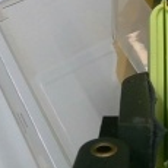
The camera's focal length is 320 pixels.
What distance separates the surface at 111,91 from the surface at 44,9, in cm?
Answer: 18.9 cm
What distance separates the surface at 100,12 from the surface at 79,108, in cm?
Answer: 16.1 cm
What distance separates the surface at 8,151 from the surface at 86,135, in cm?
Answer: 7.8 cm
